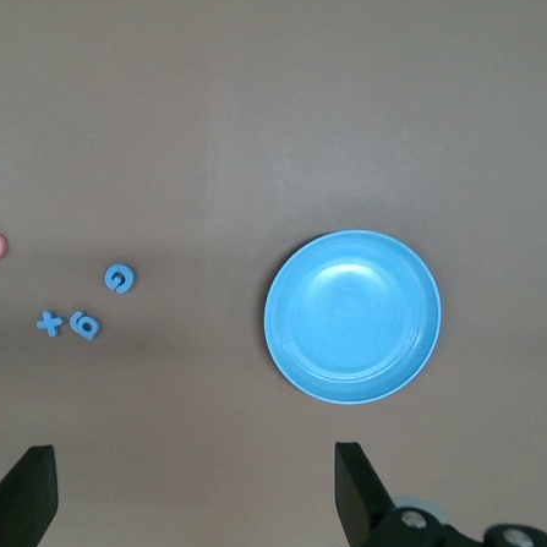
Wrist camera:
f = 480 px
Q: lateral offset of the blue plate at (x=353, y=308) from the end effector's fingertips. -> Right by 16.0 centimetres
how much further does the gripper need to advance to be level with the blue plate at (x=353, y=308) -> 38.1 centimetres
